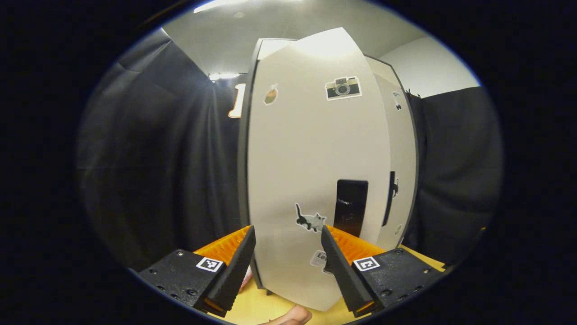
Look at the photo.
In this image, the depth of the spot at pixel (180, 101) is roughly 18.0 in.
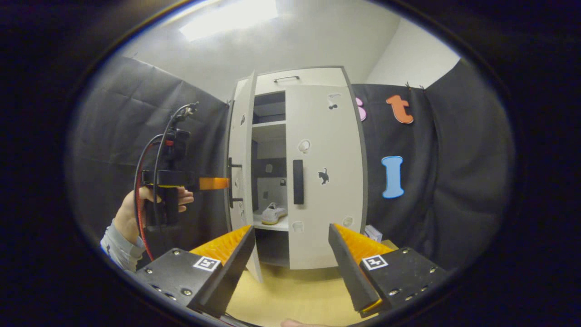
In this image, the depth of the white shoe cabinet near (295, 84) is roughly 21.2 in.
